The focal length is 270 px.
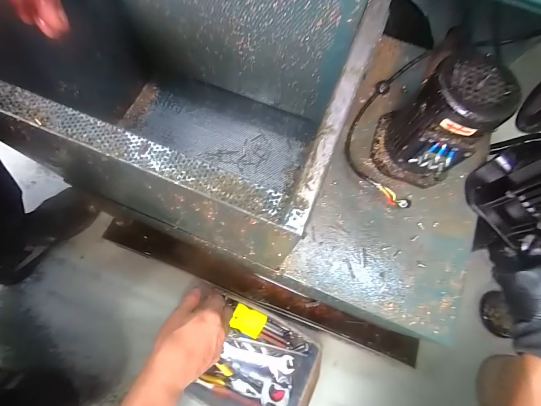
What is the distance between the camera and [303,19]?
0.960 ft

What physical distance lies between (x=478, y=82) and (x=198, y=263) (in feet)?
1.84

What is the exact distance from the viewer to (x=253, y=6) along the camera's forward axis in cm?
30.0

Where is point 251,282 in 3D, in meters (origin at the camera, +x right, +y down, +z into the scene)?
(-0.041, 0.175, 0.605)

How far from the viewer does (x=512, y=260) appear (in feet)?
1.26

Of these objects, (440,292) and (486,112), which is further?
(440,292)

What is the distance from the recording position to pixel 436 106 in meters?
0.32

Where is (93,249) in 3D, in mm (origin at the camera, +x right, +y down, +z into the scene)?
(-406, 106, 628)

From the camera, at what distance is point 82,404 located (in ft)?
1.70

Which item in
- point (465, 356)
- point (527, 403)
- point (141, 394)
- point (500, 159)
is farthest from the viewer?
point (465, 356)

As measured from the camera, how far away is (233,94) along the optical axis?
1.619 feet

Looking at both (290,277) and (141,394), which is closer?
(141,394)

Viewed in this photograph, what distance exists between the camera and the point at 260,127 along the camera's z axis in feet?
1.58

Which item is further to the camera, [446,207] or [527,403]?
[446,207]

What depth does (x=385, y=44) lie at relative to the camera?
51.9 cm

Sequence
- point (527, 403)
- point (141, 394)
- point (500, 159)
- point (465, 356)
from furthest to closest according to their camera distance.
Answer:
point (465, 356), point (500, 159), point (527, 403), point (141, 394)

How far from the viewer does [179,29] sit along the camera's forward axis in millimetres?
370

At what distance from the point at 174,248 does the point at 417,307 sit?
47.3 centimetres

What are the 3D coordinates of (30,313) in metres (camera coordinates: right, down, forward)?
(-0.518, 0.238, 0.592)

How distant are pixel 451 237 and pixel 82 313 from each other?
0.73 meters

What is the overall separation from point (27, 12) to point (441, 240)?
0.52m

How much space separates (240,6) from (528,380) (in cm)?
55.8

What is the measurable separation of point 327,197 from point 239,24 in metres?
0.26
